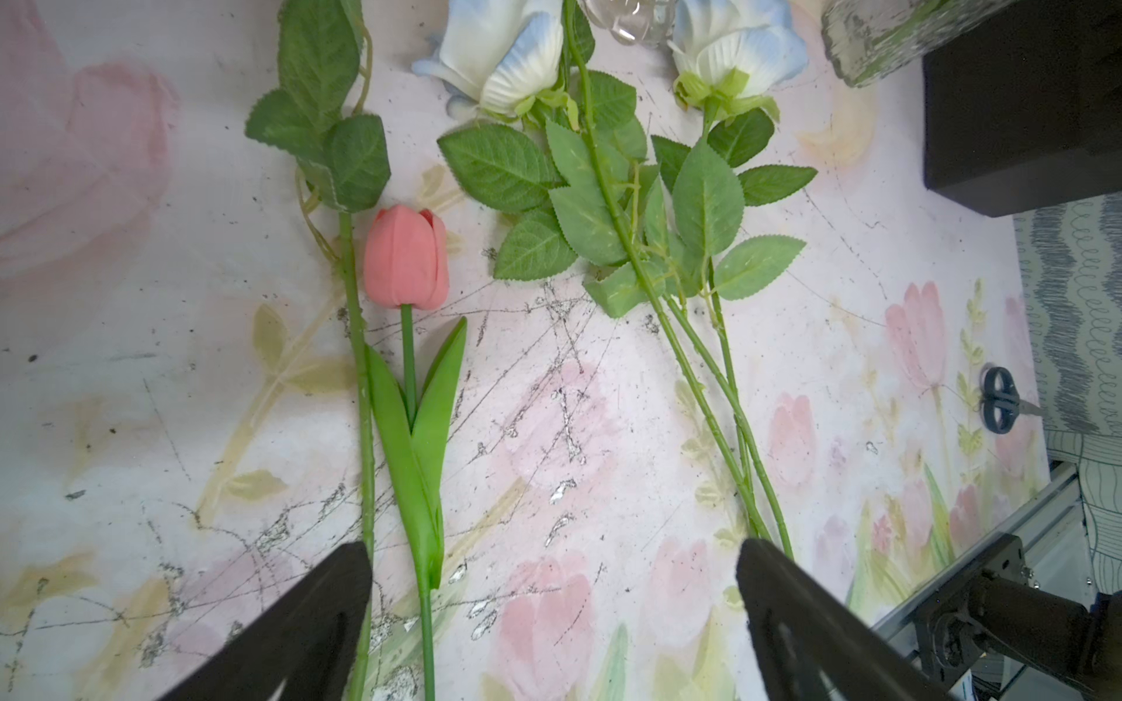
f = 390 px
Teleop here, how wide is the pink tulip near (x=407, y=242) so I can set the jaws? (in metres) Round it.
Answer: 0.03 m
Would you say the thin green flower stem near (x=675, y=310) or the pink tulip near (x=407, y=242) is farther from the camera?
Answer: the thin green flower stem
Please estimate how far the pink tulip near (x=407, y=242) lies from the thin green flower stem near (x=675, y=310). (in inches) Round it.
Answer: 6 in
